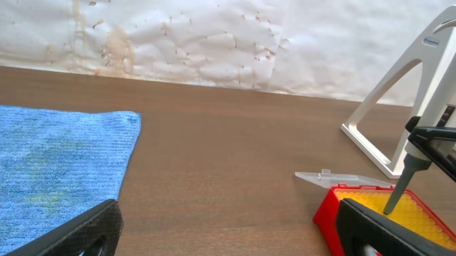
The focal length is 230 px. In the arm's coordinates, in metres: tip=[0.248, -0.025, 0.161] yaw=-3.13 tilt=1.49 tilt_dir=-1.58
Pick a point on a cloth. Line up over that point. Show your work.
Cloth: pixel (67, 148)
Spot straight below the gripper: below the picture
Offset right in the picture ~ -0.213 m
Offset up in the picture ~ 0.191 m
Picture right, in the arm's axes = (cos(yaw), sin(yaw)) = (cos(-3.13), sin(-3.13)) = (-1.000, -0.012)
Picture up, in the arm's axes = (-sin(yaw), cos(yaw)) = (0.012, -1.000)
Move = offset right * picture right + offset up * picture up = -0.213 * (-1.000, -0.012) + 0.191 * (0.012, -1.000) = (0.215, -0.188) m
Goal = tip + move = (0.248, -0.025) + (0.215, -0.188) = (0.463, -0.213) m
Length of the move = sqrt(0.215**2 + (-0.188)**2) = 0.286 m
Lined up already (within 0.02 m)? 0.286 >= 0.02, so no
